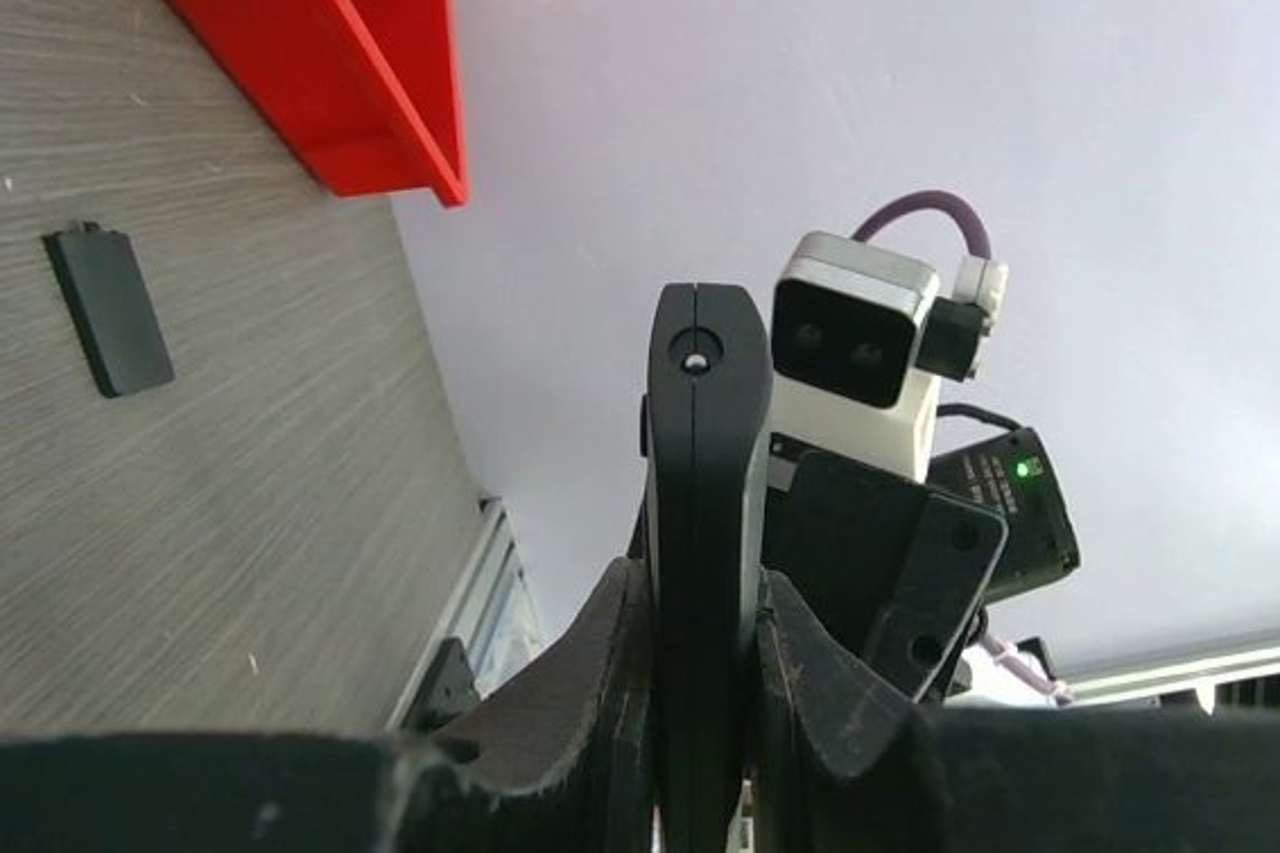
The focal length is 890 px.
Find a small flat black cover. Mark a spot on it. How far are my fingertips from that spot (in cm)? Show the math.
Where the fingertips would meet: pixel (701, 582), depth: about 14.9 cm
Small flat black cover: pixel (109, 311), depth: about 30.7 cm
Forward = object depth - fingertip depth = 30.7 - 14.9 = 15.8 cm
Right of the fingertips: about -21.1 cm
Down from the fingertips: about -7.5 cm
Total distance = sqrt(forward^2 + right^2 + down^2) = sqrt(15.8^2 + (-21.1)^2 + (-7.5)^2) = 27.4 cm
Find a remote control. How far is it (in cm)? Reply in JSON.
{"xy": [708, 471], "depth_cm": 9.6}
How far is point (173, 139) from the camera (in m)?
0.37
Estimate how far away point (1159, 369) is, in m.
0.77
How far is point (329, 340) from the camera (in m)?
0.49
